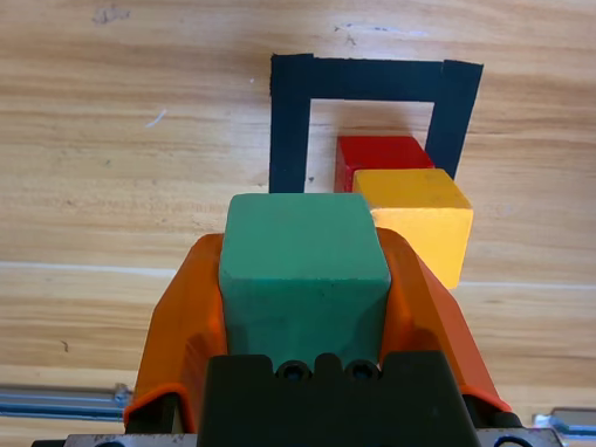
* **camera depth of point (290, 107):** 0.234 metres.
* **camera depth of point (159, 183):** 0.253 metres.
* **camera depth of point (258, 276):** 0.107 metres.
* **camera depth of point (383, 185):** 0.194 metres.
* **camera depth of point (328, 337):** 0.117 metres.
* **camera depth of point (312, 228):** 0.121 metres.
